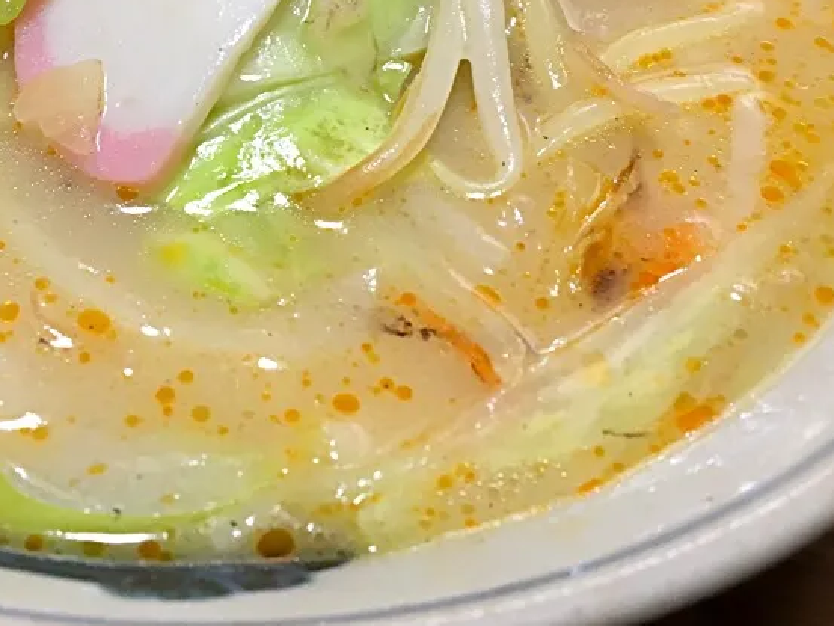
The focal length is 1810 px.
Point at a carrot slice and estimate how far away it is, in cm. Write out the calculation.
Position in the image: (451, 338)
Endpoints: (401, 294), (501, 382)
Size in pixels = √((501 - 401)² + (382 - 294)²) = 133 px
Real size ≈ 1.6 cm
Distance = focal length × real size / size in pixels = 1810 × 1.6 / 133 = 21.8 cm
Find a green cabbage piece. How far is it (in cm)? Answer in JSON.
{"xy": [311, 100], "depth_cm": 23.3}
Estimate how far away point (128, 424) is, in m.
0.21
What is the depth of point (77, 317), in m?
0.22
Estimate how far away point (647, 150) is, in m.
0.24
